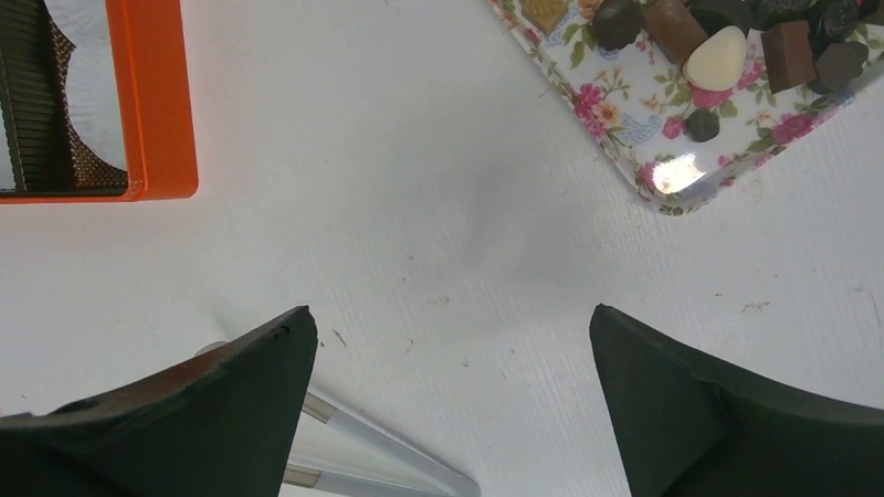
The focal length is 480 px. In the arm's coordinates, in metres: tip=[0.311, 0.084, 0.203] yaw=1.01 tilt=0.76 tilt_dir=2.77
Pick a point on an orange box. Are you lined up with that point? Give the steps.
Orange box: pixel (143, 13)
Spot straight below the gripper: (504, 249)
Gap right in the image ≈ -0.231 m
Gap up in the image ≈ 0.156 m
Image right, in the arm's axes = (cos(yaw), sin(yaw)) = (cos(1.01), sin(1.01)) = (0.532, 0.847)
Image up, in the arm's axes = (-sin(yaw), cos(yaw)) = (-0.847, 0.532)
Move = gap right * image right + gap up * image up = -0.231 * (0.532, 0.847) + 0.156 * (-0.847, 0.532) = (-0.255, -0.113) m
Target = tip + move = (0.311, 0.084) + (-0.255, -0.113) = (0.056, -0.029) m
Distance to move = sqrt((-0.255)^2 + (-0.113)^2) = 0.279 m
Lined up (within 0.02 m)? 0.279 >= 0.02, so no
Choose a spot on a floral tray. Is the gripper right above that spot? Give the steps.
Floral tray: pixel (624, 90)
Spot straight below the gripper: (504, 249)
Gap right in the image ≈ 0.076 m
Gap up in the image ≈ 0.103 m
Image right, in the arm's axes = (cos(yaw), sin(yaw)) = (cos(1.01), sin(1.01)) = (0.532, 0.847)
Image up, in the arm's axes = (-sin(yaw), cos(yaw)) = (-0.847, 0.532)
Move = gap right * image right + gap up * image up = 0.076 * (0.532, 0.847) + 0.103 * (-0.847, 0.532) = (-0.047, 0.119) m
Target = tip + move = (0.311, 0.084) + (-0.047, 0.119) = (0.264, 0.203) m
Distance to move = sqrt((-0.047)^2 + 0.119^2) = 0.128 m
Lined up (within 0.02 m)? 0.128 >= 0.02, so no
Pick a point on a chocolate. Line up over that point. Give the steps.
Chocolate: pixel (618, 21)
Spot straight below the gripper: (504, 249)
Gap right in the image ≈ 0.068 m
Gap up in the image ≈ 0.137 m
Image right, in the arm's axes = (cos(yaw), sin(yaw)) = (cos(1.01), sin(1.01)) = (0.532, 0.847)
Image up, in the arm's axes = (-sin(yaw), cos(yaw)) = (-0.847, 0.532)
Move = gap right * image right + gap up * image up = 0.068 * (0.532, 0.847) + 0.137 * (-0.847, 0.532) = (-0.080, 0.130) m
Target = tip + move = (0.311, 0.084) + (-0.080, 0.130) = (0.231, 0.214) m
Distance to move = sqrt((-0.080)^2 + 0.130^2) = 0.153 m
Lined up before moving (within 0.02 m)? 0.153 >= 0.02, so no
